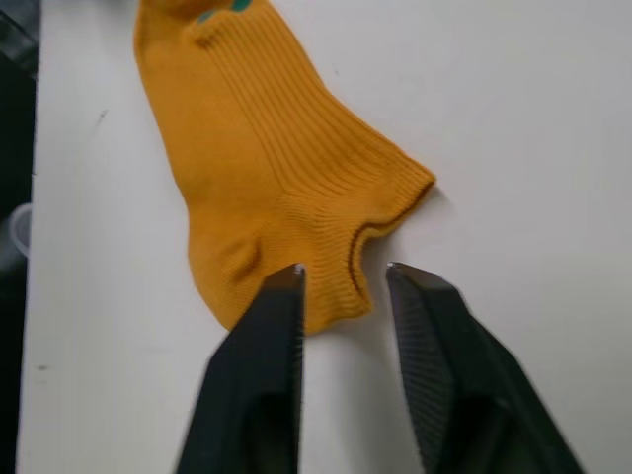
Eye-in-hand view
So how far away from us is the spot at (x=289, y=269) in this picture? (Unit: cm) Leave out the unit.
9.4

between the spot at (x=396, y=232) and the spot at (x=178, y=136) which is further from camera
spot at (x=178, y=136)

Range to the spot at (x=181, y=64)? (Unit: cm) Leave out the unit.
19.6

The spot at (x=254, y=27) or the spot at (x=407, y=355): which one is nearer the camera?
spot at (x=407, y=355)

